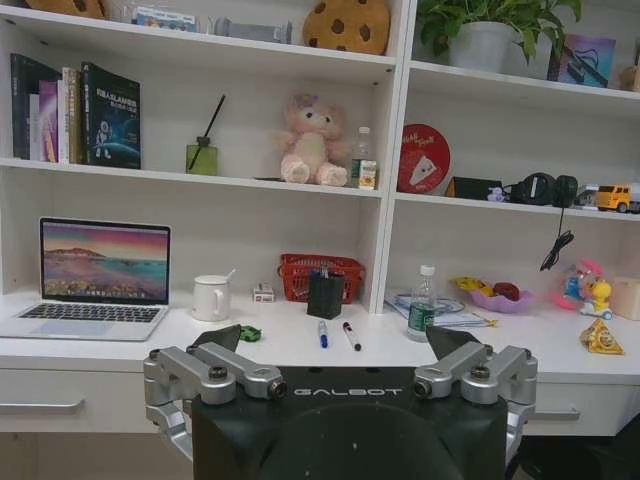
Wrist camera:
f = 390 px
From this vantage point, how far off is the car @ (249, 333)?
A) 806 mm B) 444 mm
A
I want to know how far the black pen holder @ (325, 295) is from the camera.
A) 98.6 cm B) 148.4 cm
A
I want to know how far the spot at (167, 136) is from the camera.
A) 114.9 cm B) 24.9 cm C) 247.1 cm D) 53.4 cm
A
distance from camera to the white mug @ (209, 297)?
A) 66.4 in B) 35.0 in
B
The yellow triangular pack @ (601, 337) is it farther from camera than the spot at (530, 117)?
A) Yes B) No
B
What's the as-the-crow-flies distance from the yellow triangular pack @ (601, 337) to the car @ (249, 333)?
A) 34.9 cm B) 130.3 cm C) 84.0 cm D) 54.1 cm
C
